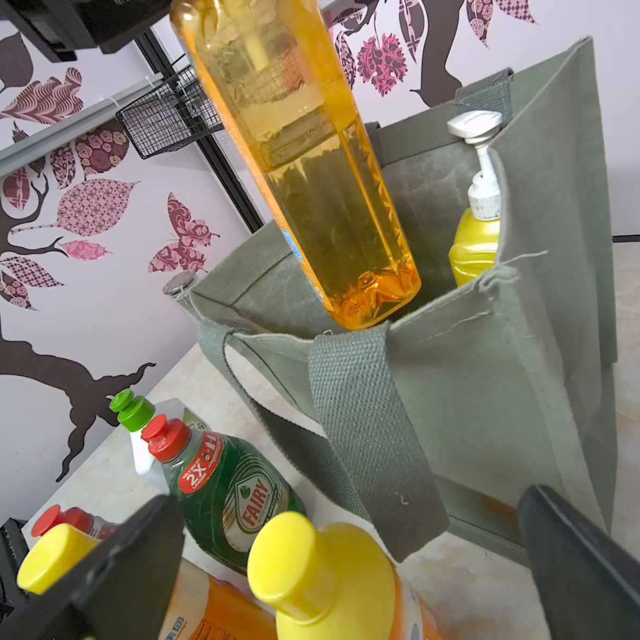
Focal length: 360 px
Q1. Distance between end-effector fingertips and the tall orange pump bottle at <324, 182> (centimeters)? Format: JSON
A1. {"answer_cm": 16.4}

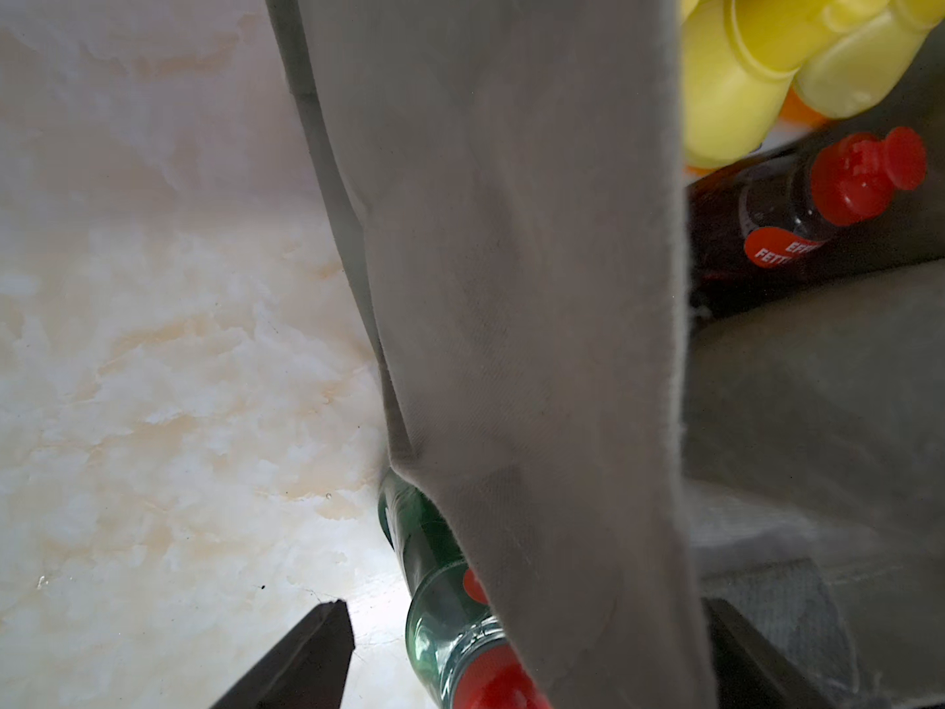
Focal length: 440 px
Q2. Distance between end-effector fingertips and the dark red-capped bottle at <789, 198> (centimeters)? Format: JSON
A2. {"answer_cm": 19.3}

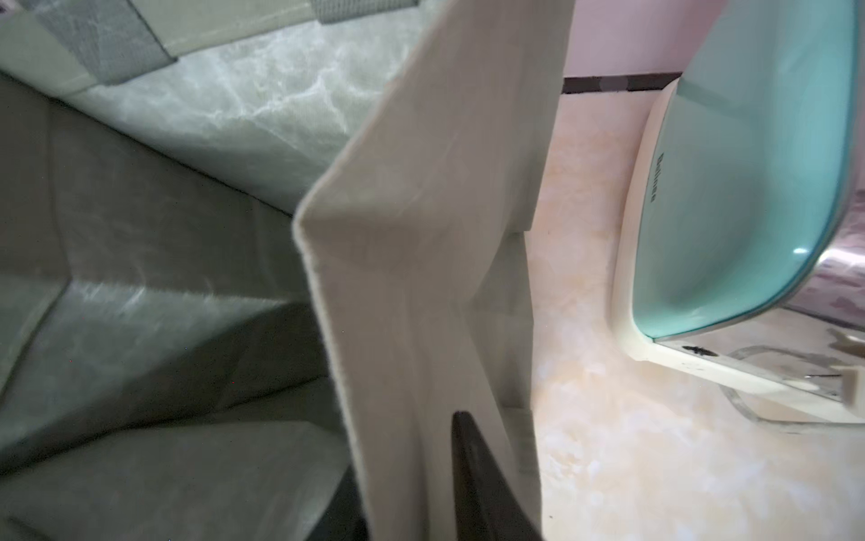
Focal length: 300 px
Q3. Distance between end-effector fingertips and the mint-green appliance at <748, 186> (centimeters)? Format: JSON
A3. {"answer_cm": 19.9}

